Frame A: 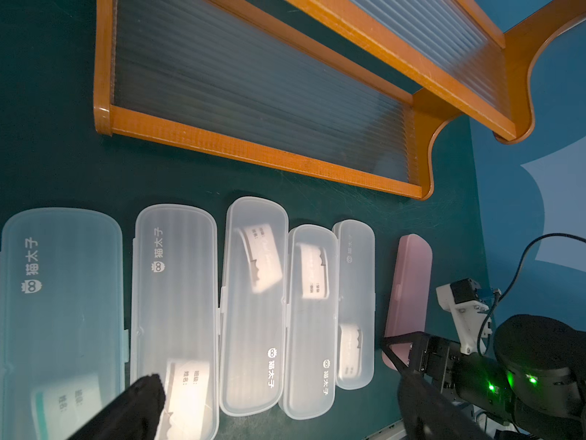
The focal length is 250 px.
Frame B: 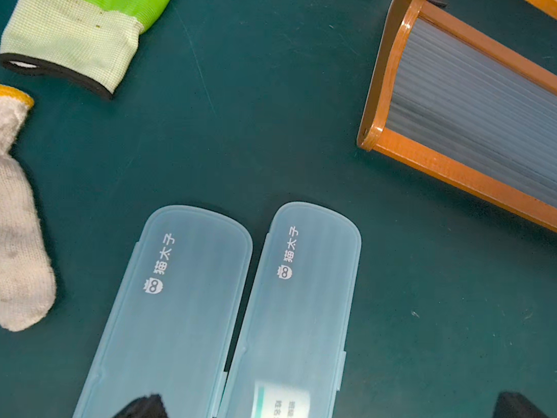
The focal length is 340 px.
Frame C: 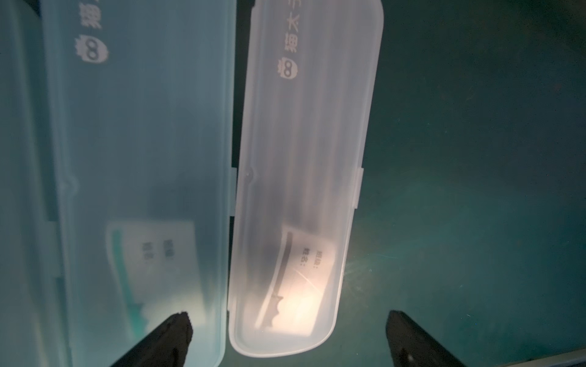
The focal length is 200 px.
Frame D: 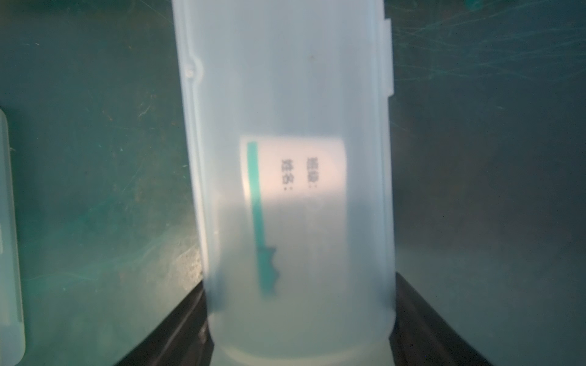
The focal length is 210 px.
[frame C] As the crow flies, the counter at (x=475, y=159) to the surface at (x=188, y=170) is 223 mm.
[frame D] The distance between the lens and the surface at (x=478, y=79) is 145 mm.
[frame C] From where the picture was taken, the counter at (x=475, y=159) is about 175 mm away.
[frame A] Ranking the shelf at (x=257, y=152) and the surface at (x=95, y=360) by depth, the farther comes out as the shelf at (x=257, y=152).
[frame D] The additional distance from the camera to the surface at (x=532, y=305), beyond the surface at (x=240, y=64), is 68 mm.
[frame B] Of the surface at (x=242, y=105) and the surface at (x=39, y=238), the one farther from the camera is the surface at (x=242, y=105).
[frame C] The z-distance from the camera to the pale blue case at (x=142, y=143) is 96 mm.
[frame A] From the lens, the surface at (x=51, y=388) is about 164 mm away.
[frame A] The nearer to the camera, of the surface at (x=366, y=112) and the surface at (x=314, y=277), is the surface at (x=314, y=277).
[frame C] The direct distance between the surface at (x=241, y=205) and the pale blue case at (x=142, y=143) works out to 54 mm.
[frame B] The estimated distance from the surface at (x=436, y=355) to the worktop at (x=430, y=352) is 6 mm.
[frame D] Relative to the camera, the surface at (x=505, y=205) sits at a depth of 144 mm.
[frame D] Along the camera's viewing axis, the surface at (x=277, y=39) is 76 mm out.
